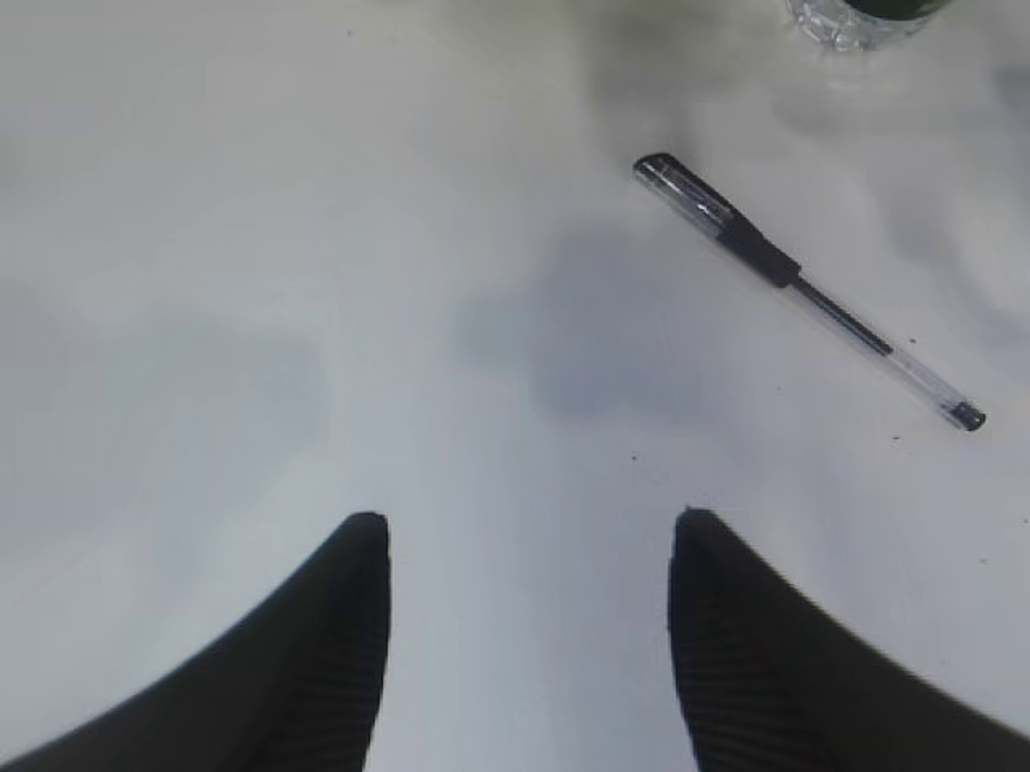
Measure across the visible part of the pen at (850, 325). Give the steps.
Actual size ~ 15.3 cm
Edge pixels: (642, 157), (978, 428)
Apparent size = sqrt((978 - 642)**2 + (428 - 157)**2) = 432 px
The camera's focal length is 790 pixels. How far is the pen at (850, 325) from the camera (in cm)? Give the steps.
Distance = focal length * actual size / apparent size = 790 * 15.3 / 432 = 28.0 cm
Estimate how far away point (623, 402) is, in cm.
27.3
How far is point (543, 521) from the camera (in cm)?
26.5
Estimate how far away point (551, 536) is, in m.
0.27
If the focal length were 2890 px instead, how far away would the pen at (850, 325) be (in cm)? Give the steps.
Distance = focal length * actual size / apparent size = 2890 * 15.3 / 432 = 102.4 cm
